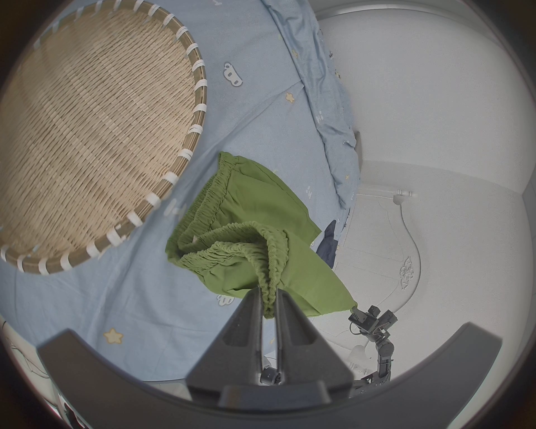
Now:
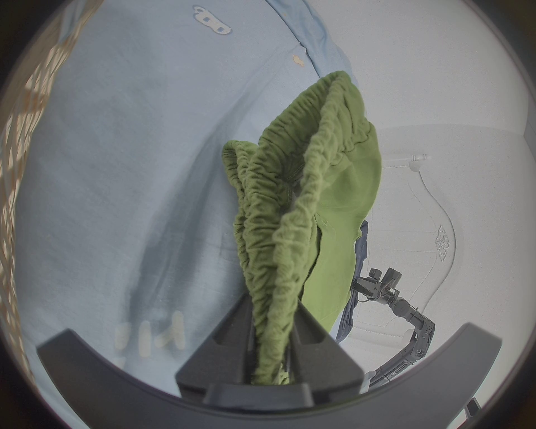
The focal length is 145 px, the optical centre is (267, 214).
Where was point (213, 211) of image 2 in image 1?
[210, 172]
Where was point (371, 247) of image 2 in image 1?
[340, 262]
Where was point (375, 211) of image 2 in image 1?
[350, 231]
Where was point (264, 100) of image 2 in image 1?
[249, 129]
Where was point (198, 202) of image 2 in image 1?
[206, 167]
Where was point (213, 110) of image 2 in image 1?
[221, 133]
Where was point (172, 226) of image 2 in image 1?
[195, 171]
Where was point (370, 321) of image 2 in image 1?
[325, 328]
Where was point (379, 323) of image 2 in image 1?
[332, 332]
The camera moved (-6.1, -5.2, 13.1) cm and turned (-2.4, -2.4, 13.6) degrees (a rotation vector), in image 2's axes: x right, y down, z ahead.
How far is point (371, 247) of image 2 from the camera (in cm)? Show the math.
In image 1: (340, 262)
Lens distortion: too large to triangulate
Depth by eye ~ 85.2 cm
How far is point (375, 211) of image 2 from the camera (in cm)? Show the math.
In image 1: (350, 231)
Lens distortion: too large to triangulate
Depth by eye ~ 92.8 cm
